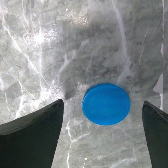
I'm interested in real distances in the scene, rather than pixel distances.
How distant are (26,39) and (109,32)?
0.07m

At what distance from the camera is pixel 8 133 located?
7.5cm

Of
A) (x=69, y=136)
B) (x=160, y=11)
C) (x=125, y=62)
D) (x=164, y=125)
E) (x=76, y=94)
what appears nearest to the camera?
(x=164, y=125)

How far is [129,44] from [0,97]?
0.458 feet

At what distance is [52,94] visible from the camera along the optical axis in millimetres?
162

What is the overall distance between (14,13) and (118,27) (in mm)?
84

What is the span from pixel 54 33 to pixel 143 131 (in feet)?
0.47

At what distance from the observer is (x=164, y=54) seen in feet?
0.42

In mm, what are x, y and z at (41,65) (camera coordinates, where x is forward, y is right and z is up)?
(149, -38, 17)

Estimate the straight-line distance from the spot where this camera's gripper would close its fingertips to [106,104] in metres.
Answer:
0.009

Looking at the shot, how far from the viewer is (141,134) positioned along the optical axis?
174 mm

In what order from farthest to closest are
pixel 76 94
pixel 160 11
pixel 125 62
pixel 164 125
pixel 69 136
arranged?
pixel 69 136
pixel 76 94
pixel 125 62
pixel 160 11
pixel 164 125

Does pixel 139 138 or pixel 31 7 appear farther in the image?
pixel 139 138

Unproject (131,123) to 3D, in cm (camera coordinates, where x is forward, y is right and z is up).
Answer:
(16.8, 5.5, -4.6)

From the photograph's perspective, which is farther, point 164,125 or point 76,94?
point 76,94

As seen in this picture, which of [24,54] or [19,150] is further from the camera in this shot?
[24,54]

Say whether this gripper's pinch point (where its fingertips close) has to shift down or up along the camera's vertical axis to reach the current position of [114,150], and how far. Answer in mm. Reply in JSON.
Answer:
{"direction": "down", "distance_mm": 68}

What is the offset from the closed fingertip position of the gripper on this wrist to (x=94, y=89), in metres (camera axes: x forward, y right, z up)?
(0.001, -0.008, 0.013)

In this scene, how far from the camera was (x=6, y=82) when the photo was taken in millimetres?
162

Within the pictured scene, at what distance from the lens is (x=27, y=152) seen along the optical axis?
8.8cm

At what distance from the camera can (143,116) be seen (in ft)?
0.44

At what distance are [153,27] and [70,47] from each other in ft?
0.24

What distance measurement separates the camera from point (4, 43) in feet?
0.47

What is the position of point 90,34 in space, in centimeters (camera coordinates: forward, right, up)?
(12.9, 0.6, 4.2)

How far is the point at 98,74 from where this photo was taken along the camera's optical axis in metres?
0.14

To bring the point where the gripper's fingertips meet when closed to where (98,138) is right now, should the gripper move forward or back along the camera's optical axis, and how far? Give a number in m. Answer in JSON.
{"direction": "forward", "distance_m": 0.036}
